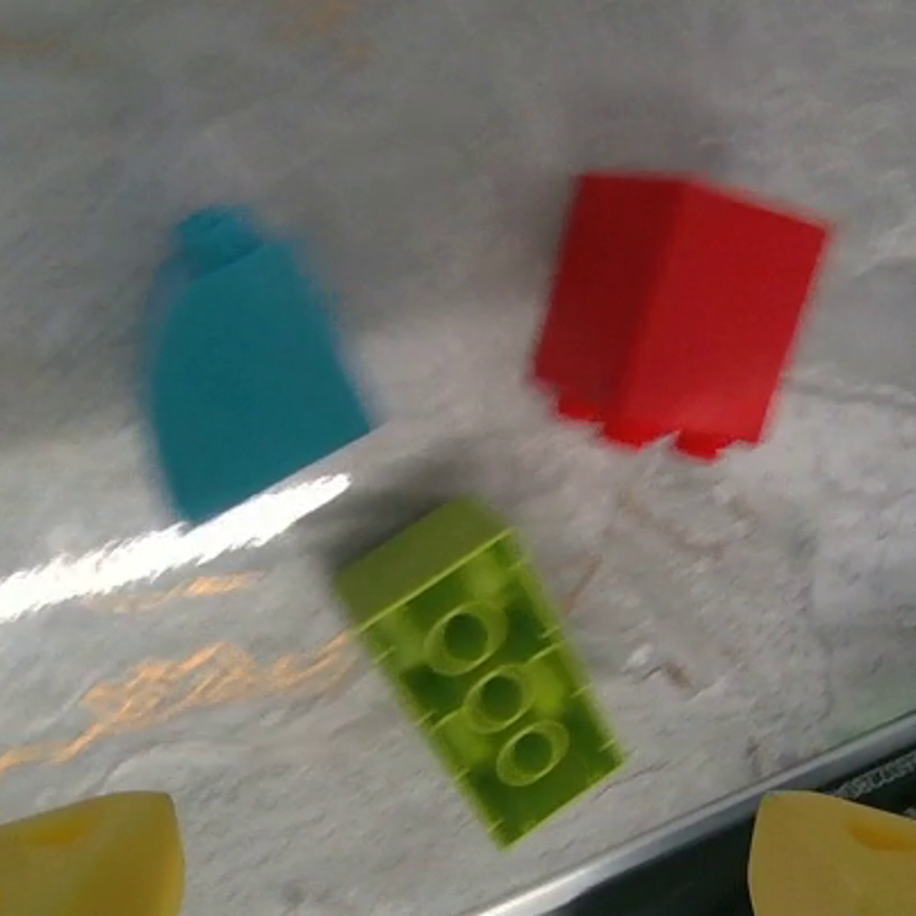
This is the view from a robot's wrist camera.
In this frame, does nudging the gripper right put more distance between it and the red brick at [677, 311]? Reply YES or NO.
Answer:
NO
Considering only vertical motion in the image, which direction moves the gripper away from the blurred light blue brick at [240, 363]?
Answer:
down
In relation to the blurred light blue brick at [240, 363], is the lime green brick at [484, 668] right or left in the image?
Answer:
right
